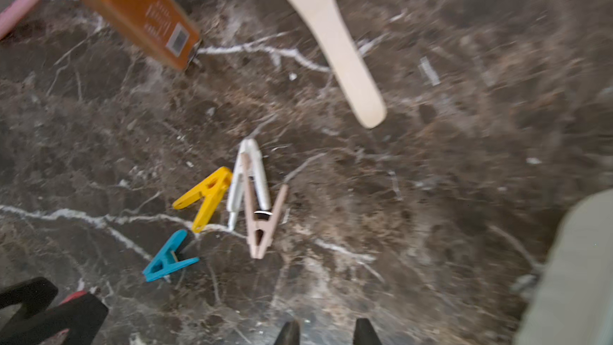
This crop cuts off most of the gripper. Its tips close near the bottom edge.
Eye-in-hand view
Question: how far sideways is the white storage box at (575,280) from the tool tip
Answer in a sentence.
Answer: The side-to-side move that centers the gripper on the white storage box at (575,280) is 14.0 cm right.

Question: Up or down in my own frame, to aim at the wooden spatula at (340,60)? Answer in a sentence.
Answer: From the wrist cam's viewpoint, getting the tool on the wooden spatula at (340,60) means going up.

Question: How far must the fingertips go to be at the blue clothespin at (168,259)? Answer in a sentence.
Answer: The blue clothespin at (168,259) is located 17.2 cm from the end effector's fingertips.

Question: For alignment with the wooden spatula at (340,60), would you move the gripper left or right? Answer in a sentence.
Answer: To reach the wooden spatula at (340,60), the hand has to go right.

Question: How far into the scene is the wooden spatula at (340,60), counting from the camera? Answer in a sentence.
Answer: Relative to the camera, the wooden spatula at (340,60) sits at a depth of 21.0 cm.

